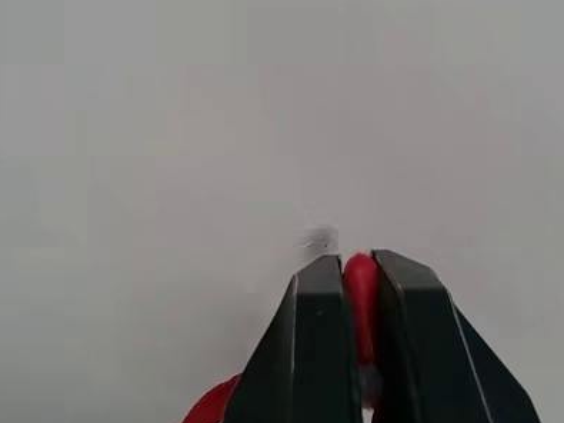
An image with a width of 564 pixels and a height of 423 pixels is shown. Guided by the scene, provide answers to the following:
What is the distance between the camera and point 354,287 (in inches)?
3.26

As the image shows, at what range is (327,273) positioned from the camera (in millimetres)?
79

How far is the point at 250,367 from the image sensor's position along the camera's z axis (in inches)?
2.66

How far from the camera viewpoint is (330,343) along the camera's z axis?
2.56 inches

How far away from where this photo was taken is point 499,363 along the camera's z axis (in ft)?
0.214

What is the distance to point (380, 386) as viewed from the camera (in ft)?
0.251

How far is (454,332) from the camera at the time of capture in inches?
2.66
